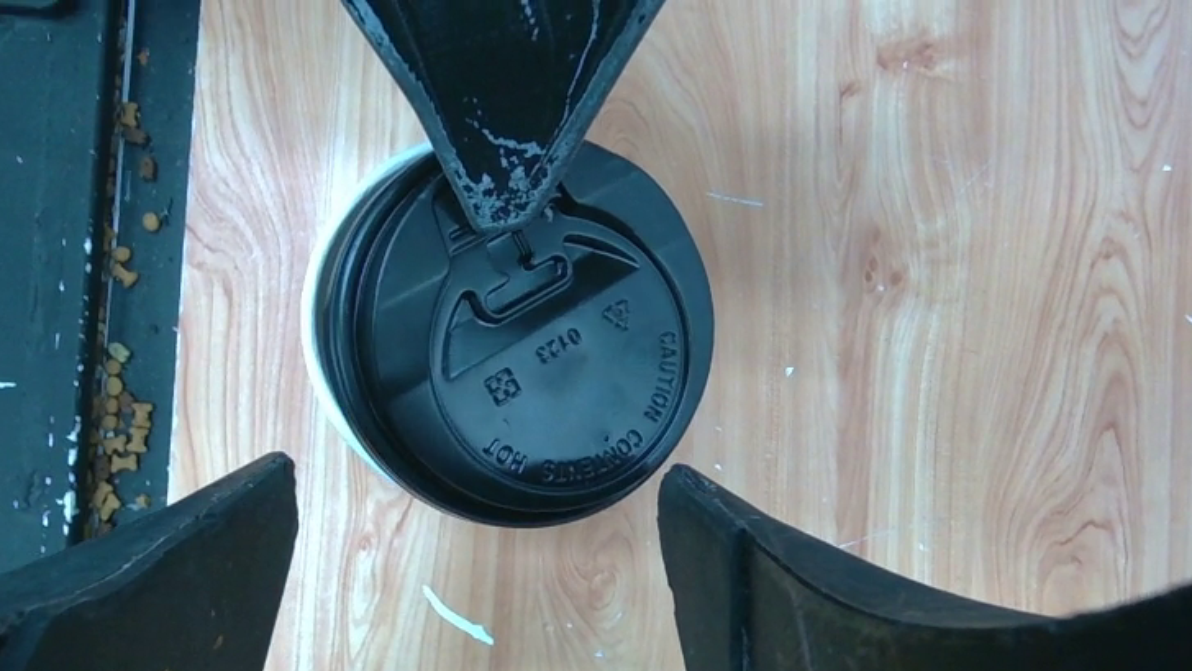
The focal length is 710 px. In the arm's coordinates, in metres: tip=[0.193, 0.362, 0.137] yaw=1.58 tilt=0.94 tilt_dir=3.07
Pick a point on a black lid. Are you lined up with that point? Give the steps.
Black lid: pixel (518, 343)
Spot straight below the gripper: (476, 474)
Error right in the picture ~ 0.009 m
Error up in the picture ~ 0.028 m
Picture right, in the arm's axes = (cos(yaw), sin(yaw)) = (cos(1.58), sin(1.58)) = (-0.009, 1.000)
Picture up, in the arm's axes = (-sin(yaw), cos(yaw)) = (-1.000, -0.009)
Move = error right * picture right + error up * picture up = 0.009 * (-0.009, 1.000) + 0.028 * (-1.000, -0.009) = (-0.028, 0.009) m
Target = tip + move = (0.193, 0.362) + (-0.028, 0.009) = (0.165, 0.371) m
Distance to move = sqrt((-0.028)**2 + 0.009**2) = 0.029 m
Lined up (within 0.02 m)? 0.029 >= 0.02, so no
